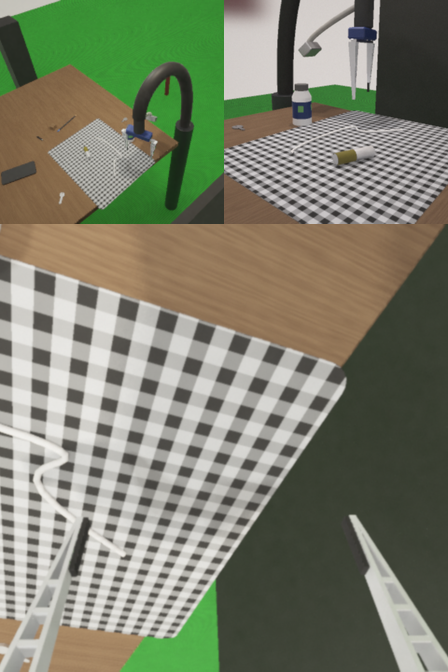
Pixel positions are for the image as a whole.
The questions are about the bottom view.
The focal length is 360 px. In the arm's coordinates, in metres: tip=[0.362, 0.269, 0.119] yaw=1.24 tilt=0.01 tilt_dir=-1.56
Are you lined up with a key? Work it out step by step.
Key: pixel (3, 649)
Going straight down, the gripper lands at: (212, 436)
Offset right in the image ≈ -0.211 m
Offset up in the image ≈ -0.287 m
Image right, in the arm's axes = (cos(yaw), sin(yaw)) = (cos(1.24), sin(1.24)) = (0.325, 0.946)
Image up, in the arm's axes = (-sin(yaw), cos(yaw)) = (-0.946, 0.325)
Move = offset right × image right + offset up × image up = -0.211 × (0.325, 0.946) + (-0.287) × (-0.946, 0.325) = (0.203, -0.293) m
Target = tip + move = (0.362, 0.269) + (0.203, -0.293) = (0.565, -0.024) m
Length of the move = √(0.203² + (-0.293)²) = 0.356 m
Lined up (within 0.02 m)? 0.356 ≥ 0.02, so no
